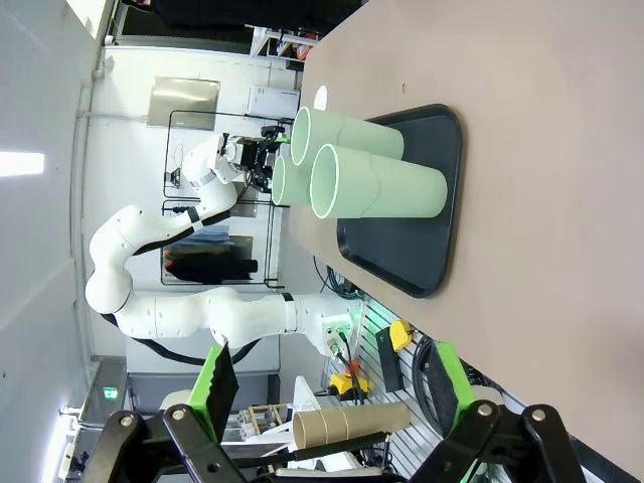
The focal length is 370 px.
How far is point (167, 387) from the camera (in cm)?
439.5
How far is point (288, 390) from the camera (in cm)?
430.7
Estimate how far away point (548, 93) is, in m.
0.289
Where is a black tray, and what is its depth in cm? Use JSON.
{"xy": [404, 251], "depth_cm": 53.7}
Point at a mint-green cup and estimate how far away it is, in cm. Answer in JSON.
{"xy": [356, 183], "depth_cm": 38.6}
